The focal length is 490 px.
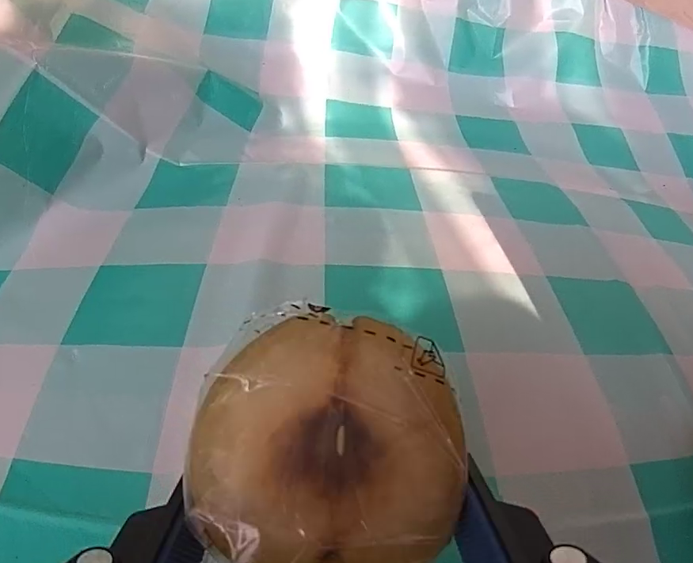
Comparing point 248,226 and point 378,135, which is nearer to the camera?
point 248,226

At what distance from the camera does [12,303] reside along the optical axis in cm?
19.6

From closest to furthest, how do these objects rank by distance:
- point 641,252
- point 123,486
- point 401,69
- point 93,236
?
point 123,486
point 93,236
point 641,252
point 401,69

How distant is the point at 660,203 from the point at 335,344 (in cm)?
36.1

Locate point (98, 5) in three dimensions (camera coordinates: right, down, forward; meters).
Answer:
(-0.188, -0.224, 0.303)

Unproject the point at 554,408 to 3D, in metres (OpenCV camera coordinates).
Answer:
(0.080, 0.046, 0.169)

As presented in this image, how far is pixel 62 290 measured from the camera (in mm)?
205

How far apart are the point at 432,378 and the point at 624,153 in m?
0.396

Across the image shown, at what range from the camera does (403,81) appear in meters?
0.416

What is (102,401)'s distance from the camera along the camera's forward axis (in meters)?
0.158

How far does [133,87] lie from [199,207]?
95mm

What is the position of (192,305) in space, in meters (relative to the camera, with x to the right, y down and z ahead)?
(-0.066, 0.009, 0.202)

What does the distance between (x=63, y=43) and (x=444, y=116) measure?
305 millimetres

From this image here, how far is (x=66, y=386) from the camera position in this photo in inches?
6.35

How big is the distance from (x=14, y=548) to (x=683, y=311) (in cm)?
32.3

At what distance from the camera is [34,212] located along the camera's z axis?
0.237 metres

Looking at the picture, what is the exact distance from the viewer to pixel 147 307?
199mm

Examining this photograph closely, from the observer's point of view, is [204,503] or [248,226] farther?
[248,226]

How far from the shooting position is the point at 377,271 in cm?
22.8

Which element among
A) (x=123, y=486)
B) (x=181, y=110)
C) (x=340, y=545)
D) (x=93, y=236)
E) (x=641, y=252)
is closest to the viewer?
(x=340, y=545)

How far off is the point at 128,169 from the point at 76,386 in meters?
0.170

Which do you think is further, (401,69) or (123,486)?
(401,69)

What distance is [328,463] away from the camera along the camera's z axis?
91mm
